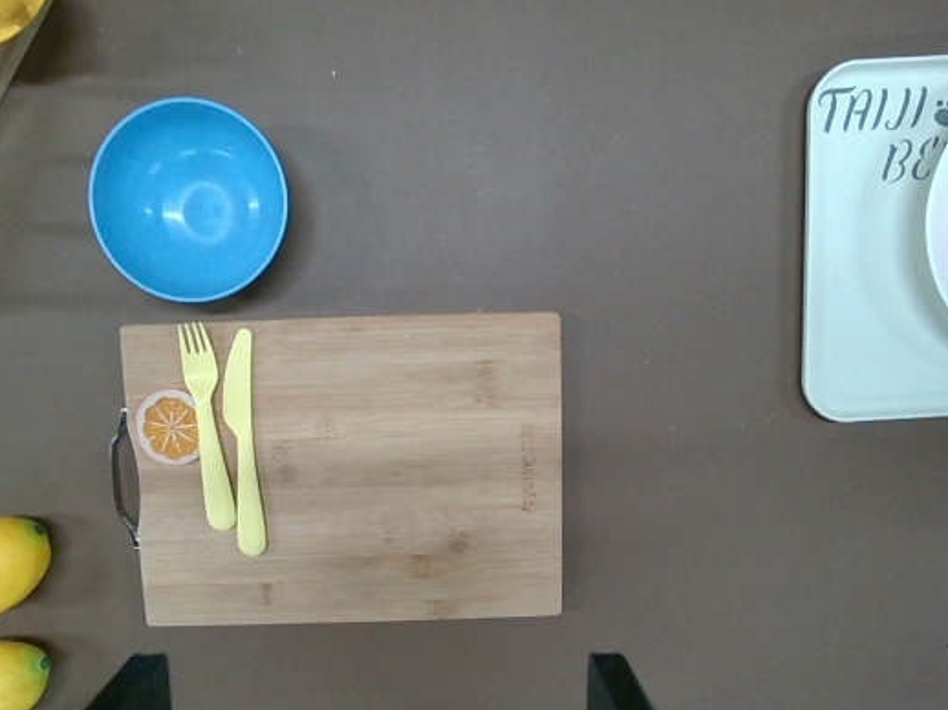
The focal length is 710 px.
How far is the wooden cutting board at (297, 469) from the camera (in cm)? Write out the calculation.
True span ≈ 32.3 cm
Edge pixels: (140, 474), (561, 463)
Apparent span = √((561 - 140)² + (474 - 463)²) = 421 px
Depth = focal length · true span / apparent span = 710 · 32.3 / 421 = 54.5 cm
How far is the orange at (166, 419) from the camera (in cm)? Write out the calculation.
True span ≈ 5.6 cm
Edge pixels: (166, 390), (166, 463)
Apparent span = 463 - 390 = 73 px
Depth = focal length · true span / apparent span = 710 · 5.6 / 73 = 54.5 cm
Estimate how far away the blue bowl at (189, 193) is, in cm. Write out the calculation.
True span ≈ 13.5 cm
Edge pixels: (115, 127), (260, 272)
Apparent span = √((260 - 115)² + (272 - 127)²) = 205 px
Depth = focal length · true span / apparent span = 710 · 13.5 / 205 = 46.8 cm
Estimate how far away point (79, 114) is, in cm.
52.1
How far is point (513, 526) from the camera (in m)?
0.550
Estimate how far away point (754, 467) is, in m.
0.558
